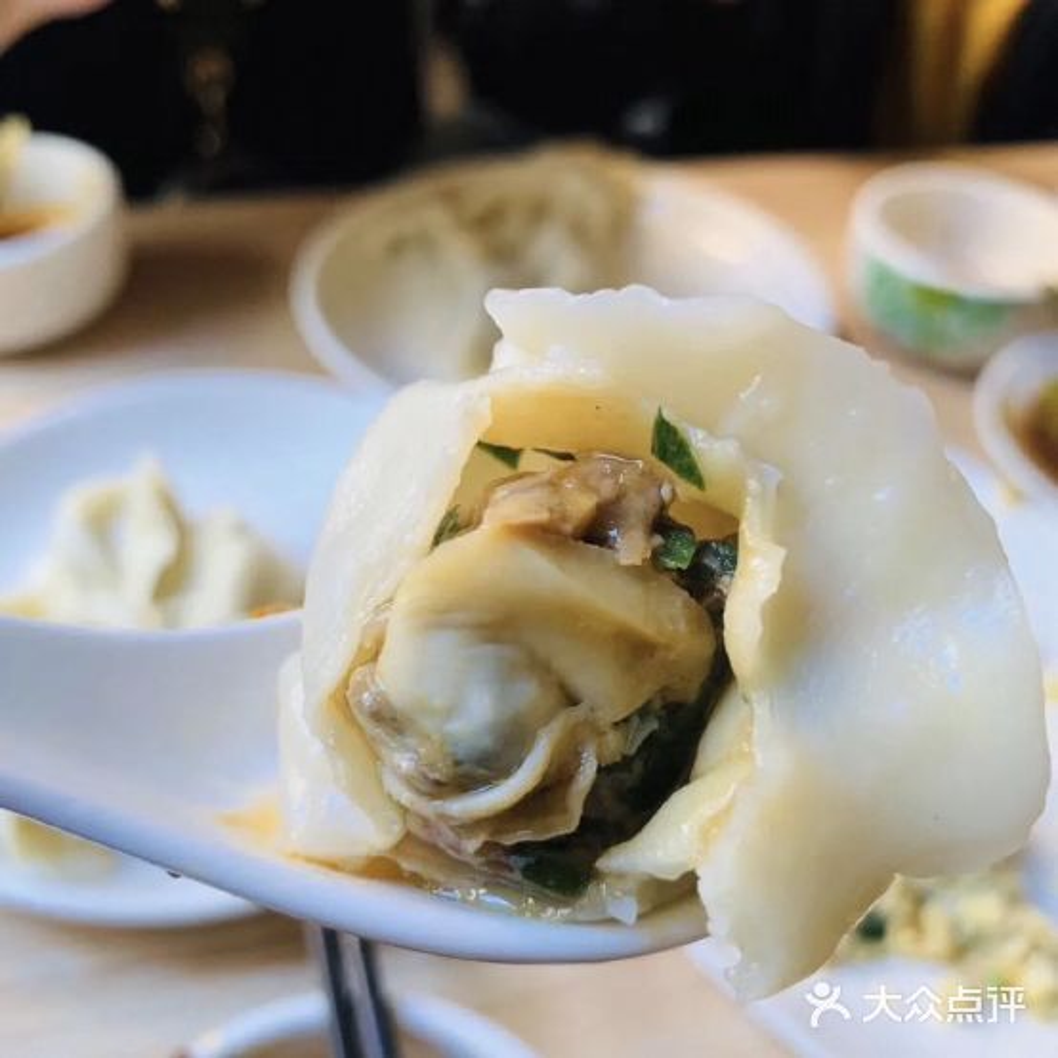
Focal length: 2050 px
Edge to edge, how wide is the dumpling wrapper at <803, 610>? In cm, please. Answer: Just about 5.5 cm.
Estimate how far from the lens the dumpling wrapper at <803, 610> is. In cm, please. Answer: I'd say 14.9 cm.
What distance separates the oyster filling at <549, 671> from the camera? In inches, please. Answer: Depth: 6.0 in.
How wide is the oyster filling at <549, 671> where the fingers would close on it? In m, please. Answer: About 0.025 m across.
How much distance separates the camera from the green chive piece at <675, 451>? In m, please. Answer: 0.150 m, roughly.
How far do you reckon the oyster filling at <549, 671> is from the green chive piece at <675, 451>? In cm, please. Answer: Estimated: 1.9 cm.
